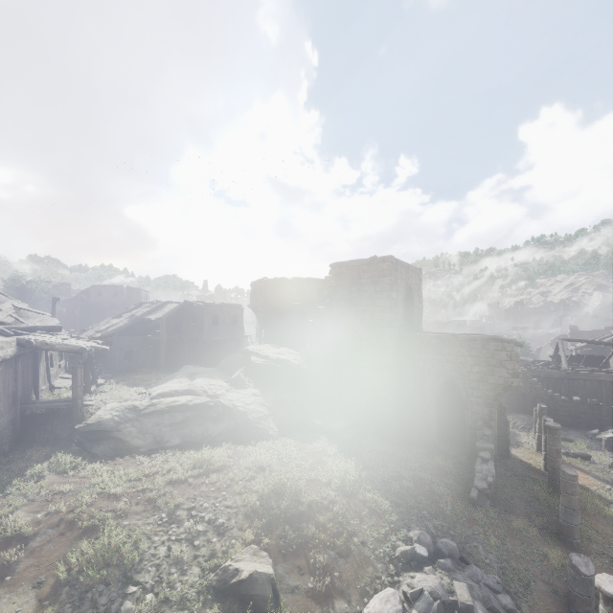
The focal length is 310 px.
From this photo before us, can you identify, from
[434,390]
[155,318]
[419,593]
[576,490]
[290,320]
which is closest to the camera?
[419,593]

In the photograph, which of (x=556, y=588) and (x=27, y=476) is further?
(x=27, y=476)

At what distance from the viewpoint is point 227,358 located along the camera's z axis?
77.4 feet

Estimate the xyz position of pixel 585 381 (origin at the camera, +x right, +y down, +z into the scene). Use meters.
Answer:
(27.48, 7.40, 30.17)

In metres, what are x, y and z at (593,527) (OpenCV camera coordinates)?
(11.54, 8.88, 12.33)

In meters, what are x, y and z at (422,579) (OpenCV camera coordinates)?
(3.08, 7.23, 8.10)

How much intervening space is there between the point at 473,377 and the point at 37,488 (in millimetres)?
18276

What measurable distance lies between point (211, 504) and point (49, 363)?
14.1m

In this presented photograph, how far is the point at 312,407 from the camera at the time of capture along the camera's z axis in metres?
20.2

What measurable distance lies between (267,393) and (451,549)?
1212 cm

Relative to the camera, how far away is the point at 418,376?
58.0ft

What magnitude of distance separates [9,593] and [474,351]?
717 inches

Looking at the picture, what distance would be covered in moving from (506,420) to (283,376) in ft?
44.0

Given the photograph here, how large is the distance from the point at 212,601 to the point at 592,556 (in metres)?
12.5

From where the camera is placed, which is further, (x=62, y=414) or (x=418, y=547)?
(x=62, y=414)

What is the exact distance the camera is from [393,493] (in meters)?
11.9

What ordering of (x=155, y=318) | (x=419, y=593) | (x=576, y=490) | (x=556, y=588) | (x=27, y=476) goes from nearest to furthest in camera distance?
1. (x=419, y=593)
2. (x=556, y=588)
3. (x=27, y=476)
4. (x=576, y=490)
5. (x=155, y=318)

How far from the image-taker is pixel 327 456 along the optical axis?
45.4 feet

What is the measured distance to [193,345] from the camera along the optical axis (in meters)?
27.3

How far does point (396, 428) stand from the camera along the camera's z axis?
17906 mm

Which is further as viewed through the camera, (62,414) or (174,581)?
(62,414)

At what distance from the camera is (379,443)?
15594 millimetres

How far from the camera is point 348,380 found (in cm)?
1911
